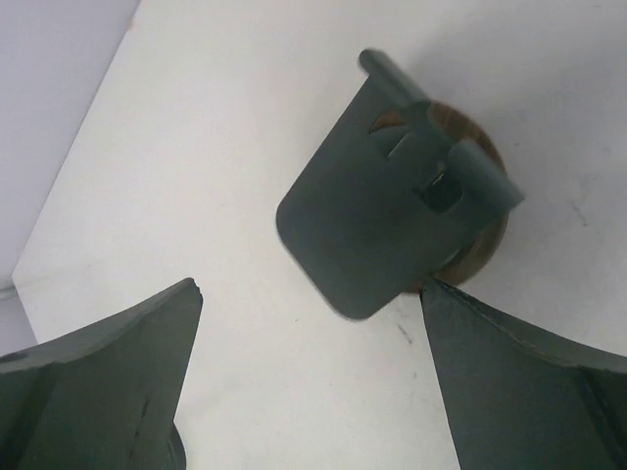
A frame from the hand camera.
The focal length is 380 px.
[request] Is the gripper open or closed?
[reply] It's open.
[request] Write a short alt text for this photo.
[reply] A dark, flat piece with a rod-like edge rests over a round brown object on a white surface.
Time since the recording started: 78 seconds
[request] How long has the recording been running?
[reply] The recording has been running for 78 seconds.
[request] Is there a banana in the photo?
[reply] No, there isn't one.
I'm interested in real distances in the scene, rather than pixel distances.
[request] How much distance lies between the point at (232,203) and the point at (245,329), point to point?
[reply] approximately 10.0 centimetres
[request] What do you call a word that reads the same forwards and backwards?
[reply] A palindrome.
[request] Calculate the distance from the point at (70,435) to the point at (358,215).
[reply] approximately 12.3 centimetres
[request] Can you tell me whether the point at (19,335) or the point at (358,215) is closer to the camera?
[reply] the point at (358,215)
